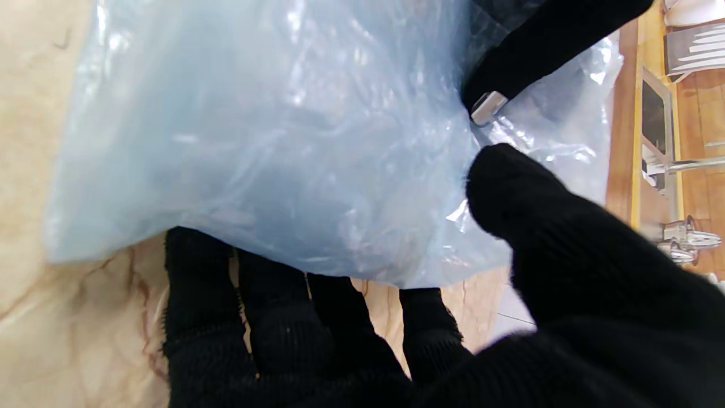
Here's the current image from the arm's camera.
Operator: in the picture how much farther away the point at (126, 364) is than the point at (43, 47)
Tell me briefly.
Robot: 2.1 centimetres.
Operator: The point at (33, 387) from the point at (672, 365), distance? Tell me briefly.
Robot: roughly 14.8 centimetres
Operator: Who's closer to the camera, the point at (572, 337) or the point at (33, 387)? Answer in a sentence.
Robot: The point at (572, 337) sits closer.
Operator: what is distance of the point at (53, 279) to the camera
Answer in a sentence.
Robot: That's 8.8 centimetres.
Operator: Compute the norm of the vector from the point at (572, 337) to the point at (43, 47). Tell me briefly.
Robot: About 14.1 centimetres.
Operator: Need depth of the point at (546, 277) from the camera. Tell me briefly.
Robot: Around 5.9 centimetres.
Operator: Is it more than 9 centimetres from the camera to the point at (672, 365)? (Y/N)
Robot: N
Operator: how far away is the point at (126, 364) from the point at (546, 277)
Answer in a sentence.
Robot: It comes to 13.0 centimetres.
